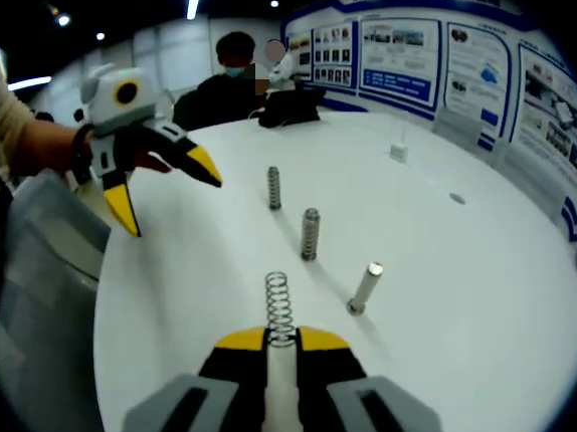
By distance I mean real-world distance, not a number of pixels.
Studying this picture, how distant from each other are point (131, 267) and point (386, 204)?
0.35 meters

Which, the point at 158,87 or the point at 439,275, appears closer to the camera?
the point at 439,275

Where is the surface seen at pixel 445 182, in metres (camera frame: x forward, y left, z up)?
(0.373, -0.350, 0.081)

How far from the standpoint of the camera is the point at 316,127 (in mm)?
635

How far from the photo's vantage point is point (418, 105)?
5.727ft

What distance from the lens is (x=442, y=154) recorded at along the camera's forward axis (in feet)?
1.78

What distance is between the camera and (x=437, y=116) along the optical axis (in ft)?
4.65

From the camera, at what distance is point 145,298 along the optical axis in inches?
6.47

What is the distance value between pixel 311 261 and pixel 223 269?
8.9cm

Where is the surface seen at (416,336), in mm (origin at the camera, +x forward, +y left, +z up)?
(138, -114, -103)

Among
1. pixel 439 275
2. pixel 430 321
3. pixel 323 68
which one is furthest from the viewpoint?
pixel 323 68

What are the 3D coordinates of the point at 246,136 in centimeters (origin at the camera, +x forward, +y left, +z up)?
(55.4, 11.5, 22.4)

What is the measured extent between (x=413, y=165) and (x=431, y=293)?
35.4cm

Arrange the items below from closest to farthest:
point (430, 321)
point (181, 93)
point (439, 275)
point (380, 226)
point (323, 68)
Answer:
point (430, 321), point (439, 275), point (380, 226), point (323, 68), point (181, 93)

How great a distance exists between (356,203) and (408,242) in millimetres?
95

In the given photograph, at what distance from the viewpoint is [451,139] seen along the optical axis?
4.399 ft

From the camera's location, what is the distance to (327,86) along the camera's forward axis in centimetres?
297.1

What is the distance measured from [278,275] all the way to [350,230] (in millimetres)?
106

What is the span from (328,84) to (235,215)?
11.484 ft

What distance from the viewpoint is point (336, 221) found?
0.26 m

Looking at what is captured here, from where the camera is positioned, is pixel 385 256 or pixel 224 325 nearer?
pixel 224 325

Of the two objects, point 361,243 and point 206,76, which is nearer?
point 361,243

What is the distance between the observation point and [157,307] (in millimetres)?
159
